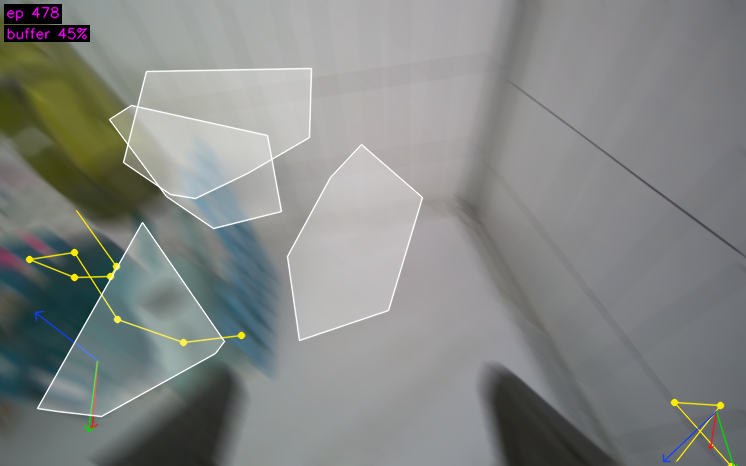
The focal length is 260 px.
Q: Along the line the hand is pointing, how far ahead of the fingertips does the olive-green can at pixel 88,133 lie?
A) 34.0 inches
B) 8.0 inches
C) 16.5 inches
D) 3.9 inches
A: B
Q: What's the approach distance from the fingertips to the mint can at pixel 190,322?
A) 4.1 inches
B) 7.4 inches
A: B
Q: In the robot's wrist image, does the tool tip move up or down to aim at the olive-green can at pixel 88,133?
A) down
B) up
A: B
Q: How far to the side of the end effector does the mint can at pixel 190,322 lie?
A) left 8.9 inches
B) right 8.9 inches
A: A
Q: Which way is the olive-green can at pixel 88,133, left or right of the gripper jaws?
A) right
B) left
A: B
